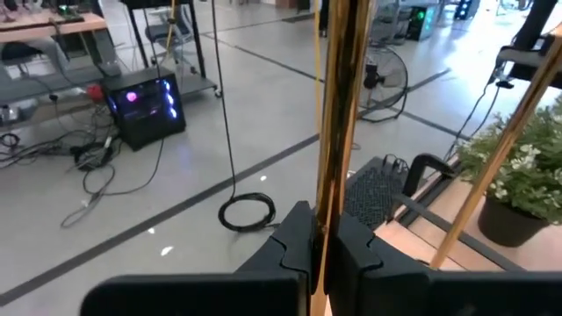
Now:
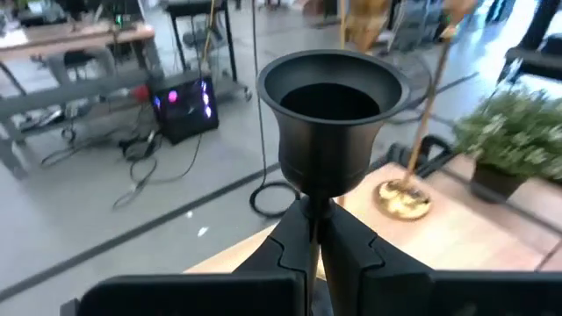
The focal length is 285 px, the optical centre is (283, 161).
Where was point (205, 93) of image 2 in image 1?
[168, 92]
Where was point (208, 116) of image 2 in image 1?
[173, 117]
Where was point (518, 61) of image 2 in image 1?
[509, 63]
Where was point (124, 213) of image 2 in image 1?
[74, 233]
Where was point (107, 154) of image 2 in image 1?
[56, 162]
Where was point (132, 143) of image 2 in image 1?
[86, 150]
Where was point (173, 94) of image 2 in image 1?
[131, 94]
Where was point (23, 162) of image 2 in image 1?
out of view
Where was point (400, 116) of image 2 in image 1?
[376, 114]
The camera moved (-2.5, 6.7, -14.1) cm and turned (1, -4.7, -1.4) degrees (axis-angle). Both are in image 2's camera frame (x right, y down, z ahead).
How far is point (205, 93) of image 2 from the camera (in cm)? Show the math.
Same point in image 1: (168, 92)
Lens distortion: small
With the camera's turn undone = (168, 92) rotated by (-1, 4.7, 1.4) degrees = (196, 97)
Parallax in x = 196 - 205 = -9 px, too small to triangulate
Depth ≈ 238.1 cm
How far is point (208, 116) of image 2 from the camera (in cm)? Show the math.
Same point in image 1: (173, 117)
Lens distortion: small
With the camera's turn undone = (173, 117) rotated by (-1, 4.7, 1.4) degrees = (200, 121)
Parallax in x = 200 - 208 = -8 px, too small to triangulate
Depth ≈ 249.1 cm
